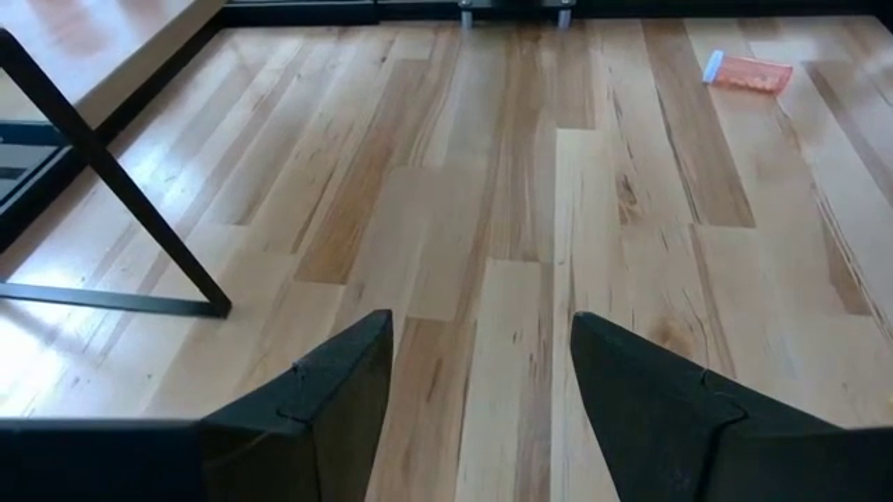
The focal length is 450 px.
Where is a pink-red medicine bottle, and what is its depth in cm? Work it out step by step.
Location: (733, 71)
Endpoints: (706, 65), (789, 79)
Span in the image = sqrt((789 - 706)**2 + (79 - 65)**2) = 84 px
Actual span ~ 7.0 cm
Distance from the camera = focal length * actual span / span in the image = 450 * 7.0 / 84 = 37.5 cm
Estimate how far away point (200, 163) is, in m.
0.386
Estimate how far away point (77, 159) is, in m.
0.388
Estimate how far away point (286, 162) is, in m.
0.379
